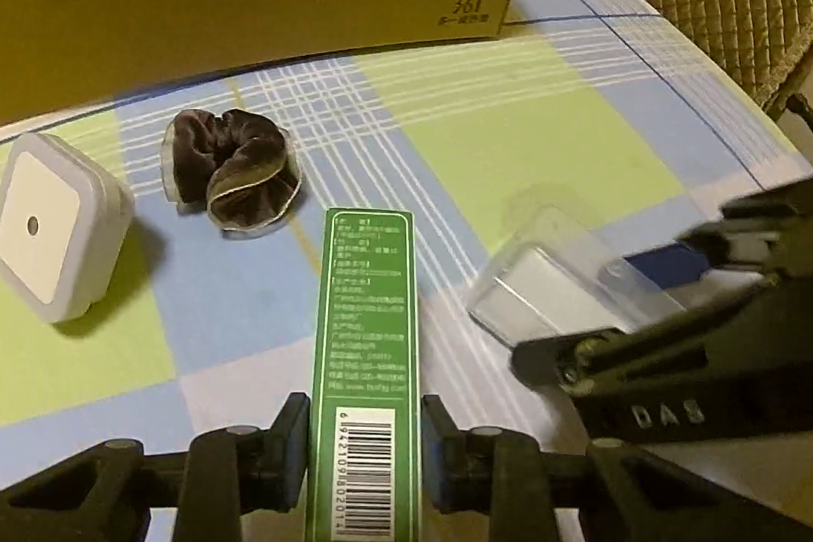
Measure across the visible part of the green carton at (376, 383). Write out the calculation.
Actual span: about 2.8 cm
Endpoints: (313, 380), (418, 385)
Apparent span = sqrt((418 - 313)^2 + (385 - 380)^2) = 105 px
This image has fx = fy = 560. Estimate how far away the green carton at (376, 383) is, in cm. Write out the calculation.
Distance from the camera = focal length * actual span / apparent span = 560 * 2.8 / 105 = 14.9 cm
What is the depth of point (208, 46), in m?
0.28
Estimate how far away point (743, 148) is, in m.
0.32
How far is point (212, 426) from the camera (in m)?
0.20
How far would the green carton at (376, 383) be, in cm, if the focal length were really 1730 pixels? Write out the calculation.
Distance from the camera = focal length * actual span / apparent span = 1730 * 2.8 / 105 = 46.1 cm
